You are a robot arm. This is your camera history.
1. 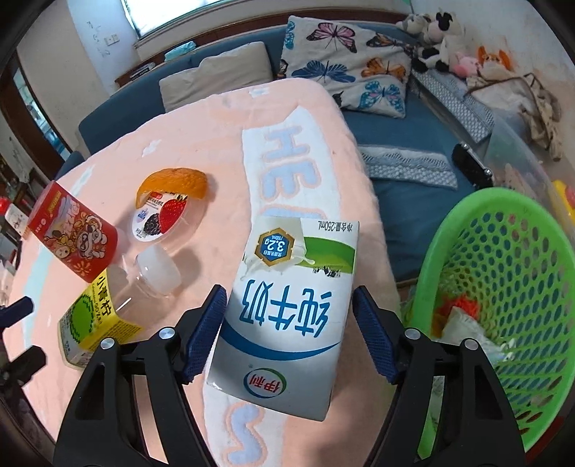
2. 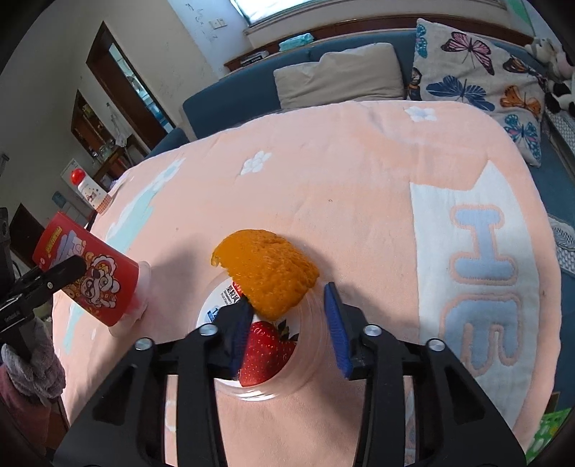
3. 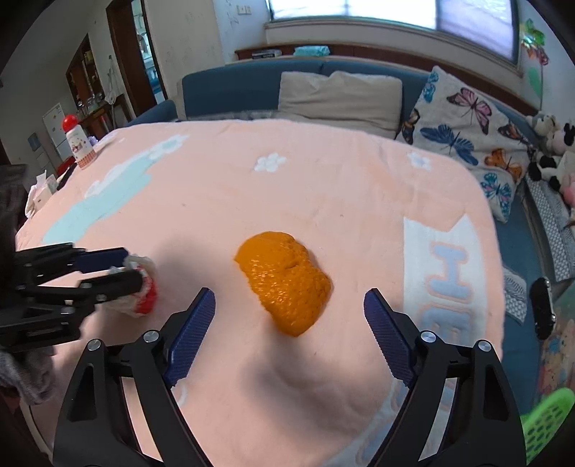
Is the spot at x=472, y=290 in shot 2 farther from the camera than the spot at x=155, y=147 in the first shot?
nope
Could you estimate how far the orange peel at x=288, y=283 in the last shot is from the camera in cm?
15.3 cm
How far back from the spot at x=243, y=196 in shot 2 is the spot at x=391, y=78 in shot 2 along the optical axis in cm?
41.5 cm
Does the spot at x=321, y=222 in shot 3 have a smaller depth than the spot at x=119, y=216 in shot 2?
yep
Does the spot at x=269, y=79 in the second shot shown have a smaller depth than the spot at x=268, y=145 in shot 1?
nope
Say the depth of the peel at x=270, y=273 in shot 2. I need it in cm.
11.4 cm
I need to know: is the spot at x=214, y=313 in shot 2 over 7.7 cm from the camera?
yep
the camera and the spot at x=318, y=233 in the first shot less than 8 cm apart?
nope
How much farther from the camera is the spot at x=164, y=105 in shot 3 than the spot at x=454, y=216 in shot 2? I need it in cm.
115.2 cm
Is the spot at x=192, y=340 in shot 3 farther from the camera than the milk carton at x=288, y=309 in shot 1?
nope
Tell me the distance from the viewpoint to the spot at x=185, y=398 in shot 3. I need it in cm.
11.6 cm
